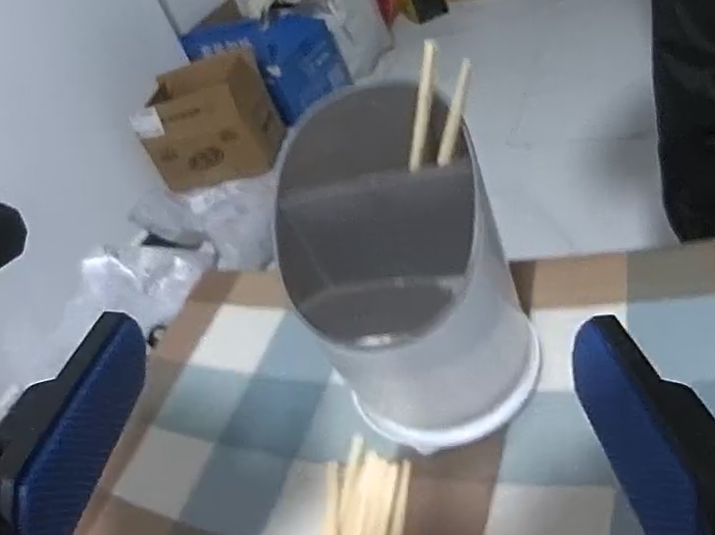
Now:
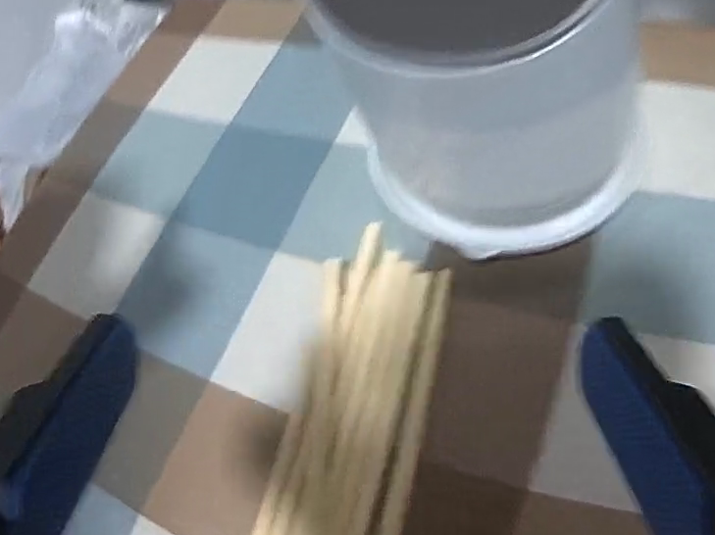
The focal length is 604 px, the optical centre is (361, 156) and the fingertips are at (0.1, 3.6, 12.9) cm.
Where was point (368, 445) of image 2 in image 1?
out of view
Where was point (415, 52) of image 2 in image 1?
[363, 340]
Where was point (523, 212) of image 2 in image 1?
[455, 419]
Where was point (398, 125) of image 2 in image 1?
[362, 378]
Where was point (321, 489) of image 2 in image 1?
out of view
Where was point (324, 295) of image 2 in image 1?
[329, 485]
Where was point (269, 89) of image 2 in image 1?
[279, 347]
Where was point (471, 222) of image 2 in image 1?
[421, 430]
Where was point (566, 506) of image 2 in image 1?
out of view
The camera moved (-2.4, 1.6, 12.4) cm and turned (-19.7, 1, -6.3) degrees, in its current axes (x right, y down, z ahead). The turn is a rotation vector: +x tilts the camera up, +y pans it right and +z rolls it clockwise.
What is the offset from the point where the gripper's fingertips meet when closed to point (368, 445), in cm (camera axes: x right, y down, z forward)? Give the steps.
Same point in image 1: out of view, so can't triangulate
Estimated depth ~ 19.0 cm
Right of the camera ~ 0.2 cm
Down from the camera ~ 9.9 cm
From the fingertips = (right, down, depth) - fingertips = (0.2, 9.9, 19.0) - (0.1, 3.6, 12.9) = (0.1, 6.3, 6.1) cm
Between the fingers? no
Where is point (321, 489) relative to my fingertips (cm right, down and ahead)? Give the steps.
Same point in image 1: out of view, so can't triangulate
Estimated depth ~ 18.3 cm
Right of the camera ~ -1.4 cm
Down from the camera ~ 11.3 cm
From the fingertips = (right, down, depth) - fingertips = (-1.4, 11.3, 18.3) - (0.1, 3.6, 12.9) = (-1.5, 7.7, 5.4) cm
Between the fingers? no
